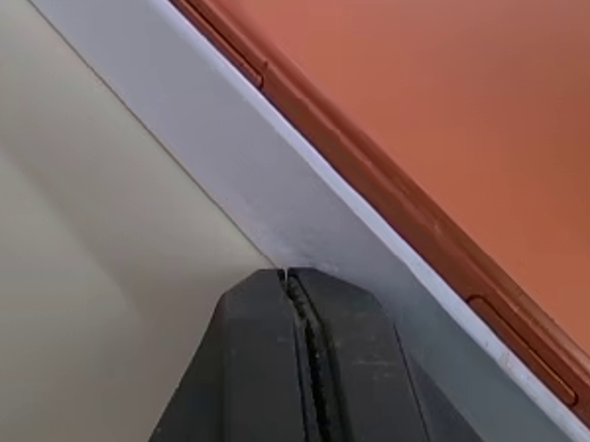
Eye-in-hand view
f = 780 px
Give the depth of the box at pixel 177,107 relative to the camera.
10.1 cm.

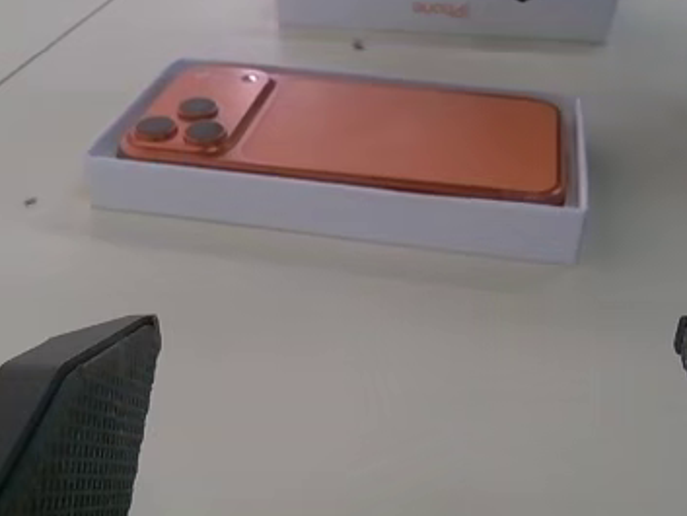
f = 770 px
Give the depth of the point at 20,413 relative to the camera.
6.9 cm.

